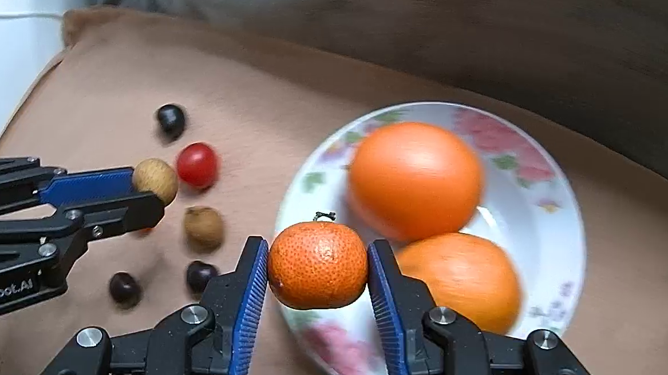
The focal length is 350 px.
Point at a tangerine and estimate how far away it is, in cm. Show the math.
Location: (316, 261)
Endpoints: (315, 220), (319, 308)
Size in the image = √((319 - 315)² + (308 - 220)²) = 88 px
True size ≈ 3.0 cm
Depth = focal length · true size / size in the image = 350 · 3.0 / 88 = 11.9 cm
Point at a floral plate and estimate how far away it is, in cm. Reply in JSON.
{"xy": [529, 209], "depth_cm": 18.5}
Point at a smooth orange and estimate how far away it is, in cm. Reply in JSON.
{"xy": [469, 274], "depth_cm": 12.8}
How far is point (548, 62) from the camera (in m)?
0.168
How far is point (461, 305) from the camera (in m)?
0.123
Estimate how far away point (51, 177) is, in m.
0.152
